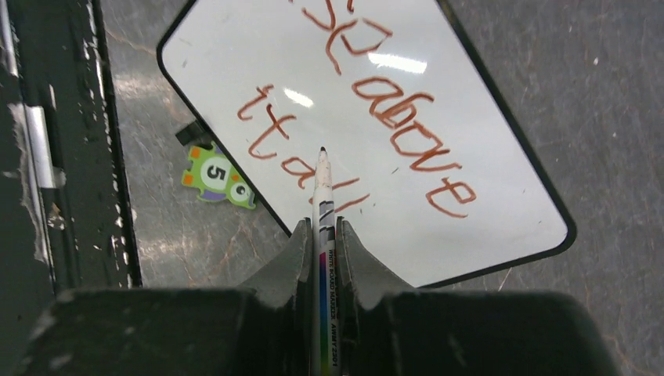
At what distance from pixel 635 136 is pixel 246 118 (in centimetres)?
50.4

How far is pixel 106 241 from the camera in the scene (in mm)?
304

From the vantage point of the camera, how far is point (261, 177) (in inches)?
11.83

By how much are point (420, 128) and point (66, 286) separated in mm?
329

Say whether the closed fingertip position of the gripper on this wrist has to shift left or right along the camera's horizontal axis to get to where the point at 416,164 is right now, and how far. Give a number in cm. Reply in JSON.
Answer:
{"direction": "right", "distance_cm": 6.4}

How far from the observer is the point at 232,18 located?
0.243 meters

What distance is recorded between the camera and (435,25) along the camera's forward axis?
199 millimetres

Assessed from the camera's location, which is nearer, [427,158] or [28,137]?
[427,158]

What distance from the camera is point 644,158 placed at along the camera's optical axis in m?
0.452

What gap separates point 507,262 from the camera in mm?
250

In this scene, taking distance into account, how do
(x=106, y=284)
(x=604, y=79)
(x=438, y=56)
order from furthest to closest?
(x=604, y=79)
(x=106, y=284)
(x=438, y=56)

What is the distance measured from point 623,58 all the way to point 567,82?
9.6cm

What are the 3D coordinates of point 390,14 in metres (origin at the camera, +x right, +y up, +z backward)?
(0.036, 0.106, -0.205)

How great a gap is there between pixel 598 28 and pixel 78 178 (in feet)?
1.988

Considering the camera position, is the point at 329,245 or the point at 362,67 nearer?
the point at 329,245

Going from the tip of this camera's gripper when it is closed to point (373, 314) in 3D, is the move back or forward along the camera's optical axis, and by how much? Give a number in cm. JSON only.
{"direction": "back", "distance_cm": 11.7}

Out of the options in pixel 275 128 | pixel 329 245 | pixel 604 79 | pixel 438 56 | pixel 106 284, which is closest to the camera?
pixel 329 245

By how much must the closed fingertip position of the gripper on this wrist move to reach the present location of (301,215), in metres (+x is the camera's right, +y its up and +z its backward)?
(-0.024, -0.007, -0.153)

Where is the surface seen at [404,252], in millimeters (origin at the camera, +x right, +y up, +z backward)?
(61, -53, -281)

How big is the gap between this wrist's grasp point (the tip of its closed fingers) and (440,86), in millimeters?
126

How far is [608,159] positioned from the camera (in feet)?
1.436

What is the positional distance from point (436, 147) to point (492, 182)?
44 millimetres

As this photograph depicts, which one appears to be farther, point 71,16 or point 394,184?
point 71,16

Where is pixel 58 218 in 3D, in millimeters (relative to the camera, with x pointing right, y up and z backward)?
(-238, -25, -293)

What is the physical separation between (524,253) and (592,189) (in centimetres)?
28.0

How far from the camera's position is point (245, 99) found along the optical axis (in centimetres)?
27.0

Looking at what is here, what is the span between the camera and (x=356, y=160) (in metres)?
0.258
